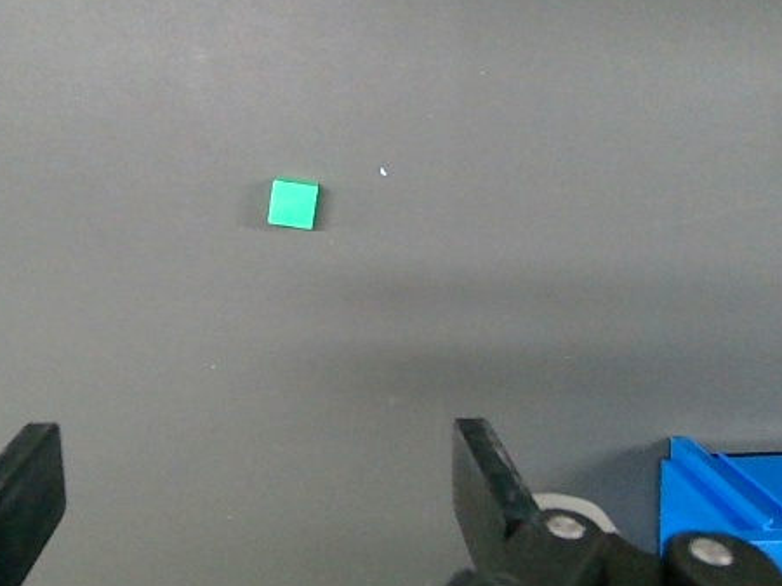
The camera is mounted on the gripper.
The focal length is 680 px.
Operator: Tell me how wide the green cube is. Reply in plain English.
Robot: Best guess: 3.7 centimetres.
